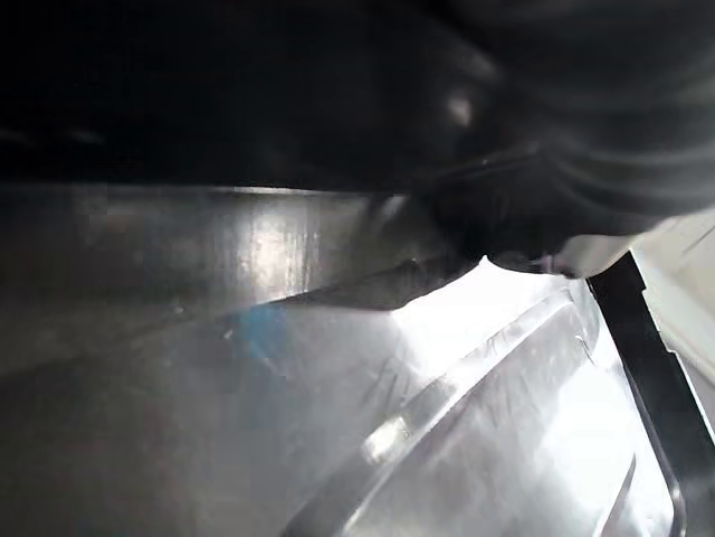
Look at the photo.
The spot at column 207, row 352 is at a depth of 70 millimeters.
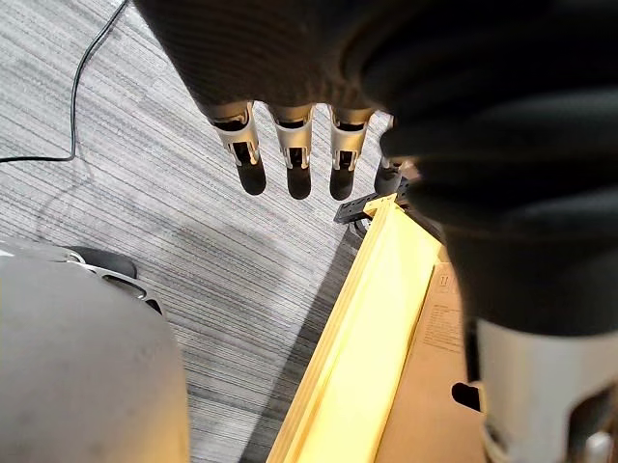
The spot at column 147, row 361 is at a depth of 171 millimeters.
